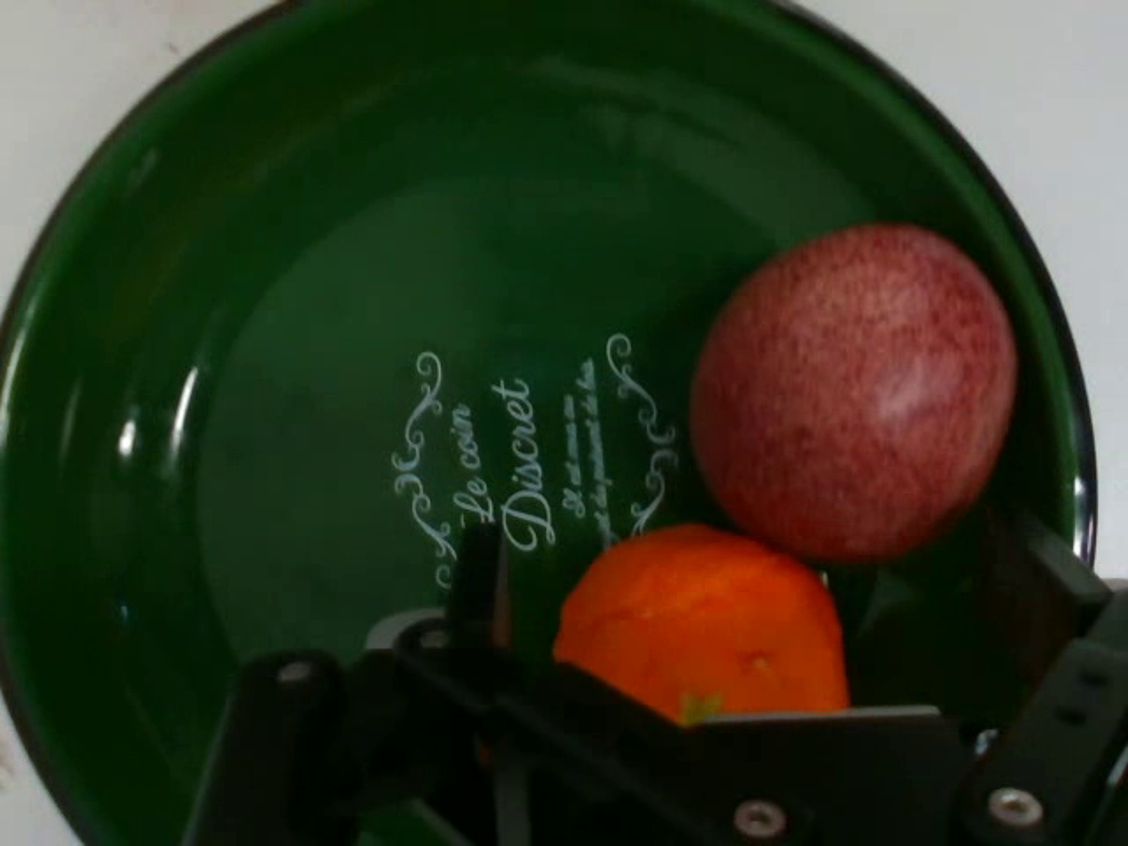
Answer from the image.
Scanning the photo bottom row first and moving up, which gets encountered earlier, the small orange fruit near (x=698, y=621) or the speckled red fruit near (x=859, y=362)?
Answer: the small orange fruit
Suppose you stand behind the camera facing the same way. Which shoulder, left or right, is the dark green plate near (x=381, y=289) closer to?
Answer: left
